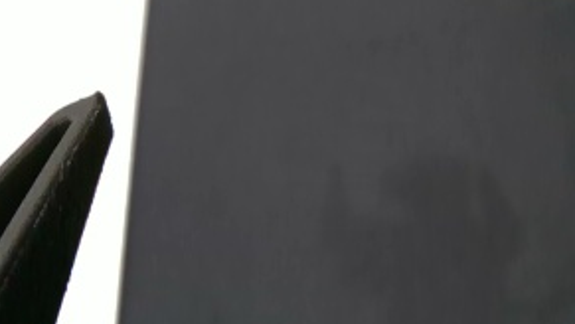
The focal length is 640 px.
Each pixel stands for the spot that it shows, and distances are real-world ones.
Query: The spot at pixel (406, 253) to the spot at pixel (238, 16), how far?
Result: About 10 inches.
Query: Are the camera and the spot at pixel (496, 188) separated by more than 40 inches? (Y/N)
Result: N.
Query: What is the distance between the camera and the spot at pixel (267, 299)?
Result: About 18 inches.
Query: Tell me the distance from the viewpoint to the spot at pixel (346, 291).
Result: About 17 inches.
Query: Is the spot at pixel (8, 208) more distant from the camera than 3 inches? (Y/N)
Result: Y.
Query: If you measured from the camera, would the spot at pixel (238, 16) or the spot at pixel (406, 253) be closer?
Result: The spot at pixel (406, 253).
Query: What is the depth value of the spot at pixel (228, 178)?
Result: About 20 inches.
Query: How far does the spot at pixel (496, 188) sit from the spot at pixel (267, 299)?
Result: About 7 inches.
